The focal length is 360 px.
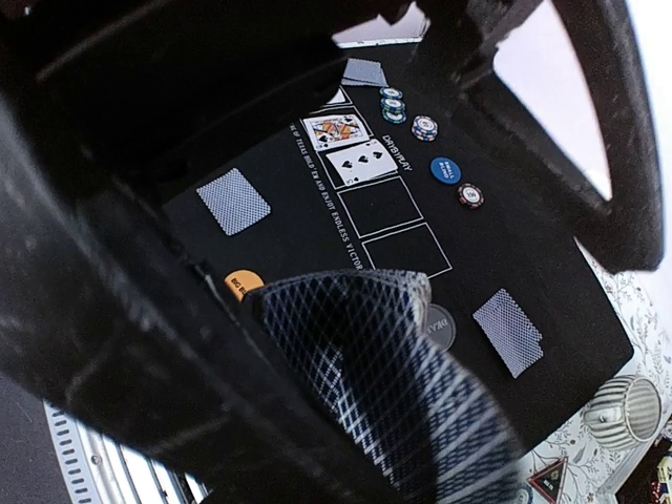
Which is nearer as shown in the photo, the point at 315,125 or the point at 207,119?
the point at 207,119

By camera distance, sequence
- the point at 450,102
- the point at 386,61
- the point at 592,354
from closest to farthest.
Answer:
the point at 450,102
the point at 592,354
the point at 386,61

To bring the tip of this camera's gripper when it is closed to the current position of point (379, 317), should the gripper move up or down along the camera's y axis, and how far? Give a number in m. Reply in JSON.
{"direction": "up", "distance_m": 0.039}

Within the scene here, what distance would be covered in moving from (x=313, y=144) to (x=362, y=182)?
9.2cm

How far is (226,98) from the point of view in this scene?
0.208 feet

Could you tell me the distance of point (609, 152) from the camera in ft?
0.170

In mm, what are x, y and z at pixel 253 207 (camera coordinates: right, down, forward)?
(-103, -52, 426)

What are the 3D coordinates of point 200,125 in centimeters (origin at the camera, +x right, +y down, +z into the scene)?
(-2.6, -2.3, 6.1)

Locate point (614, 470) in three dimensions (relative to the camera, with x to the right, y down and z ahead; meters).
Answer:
(0.384, 0.307, 0.325)

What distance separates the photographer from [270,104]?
0.070 m

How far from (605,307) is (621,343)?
6.4 cm

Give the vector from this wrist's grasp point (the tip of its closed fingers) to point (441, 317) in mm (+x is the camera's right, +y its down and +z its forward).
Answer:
(117, 26, 302)

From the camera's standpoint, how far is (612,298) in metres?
0.451

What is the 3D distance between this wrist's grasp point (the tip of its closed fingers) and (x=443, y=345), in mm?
313

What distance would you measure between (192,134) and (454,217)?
44.6 cm

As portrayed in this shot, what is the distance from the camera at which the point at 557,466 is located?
326 mm

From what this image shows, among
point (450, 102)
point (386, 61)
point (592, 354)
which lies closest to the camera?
point (450, 102)

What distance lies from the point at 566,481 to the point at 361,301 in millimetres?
465

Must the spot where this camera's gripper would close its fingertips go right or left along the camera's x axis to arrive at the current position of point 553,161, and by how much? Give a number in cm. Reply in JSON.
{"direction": "right", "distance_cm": 4.9}

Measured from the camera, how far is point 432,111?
0.565m

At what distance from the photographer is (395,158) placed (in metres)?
0.500

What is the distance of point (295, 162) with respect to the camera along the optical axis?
18.51 inches

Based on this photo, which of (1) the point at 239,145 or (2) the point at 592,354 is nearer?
(1) the point at 239,145

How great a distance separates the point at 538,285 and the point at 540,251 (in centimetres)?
5.6

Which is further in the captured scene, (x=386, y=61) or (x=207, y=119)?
(x=386, y=61)

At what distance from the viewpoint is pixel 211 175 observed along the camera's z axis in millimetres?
438

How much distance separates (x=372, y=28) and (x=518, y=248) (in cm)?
57.2
